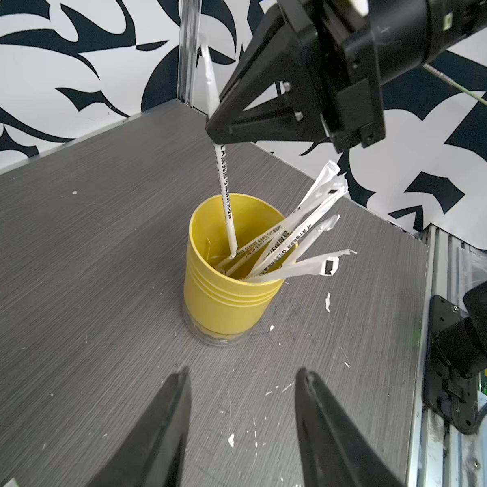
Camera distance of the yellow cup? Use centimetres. 27 centimetres
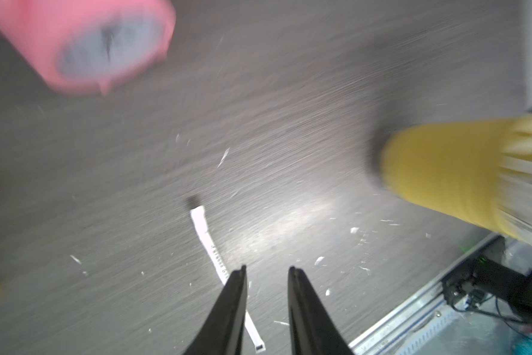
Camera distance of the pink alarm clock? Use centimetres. 14 centimetres
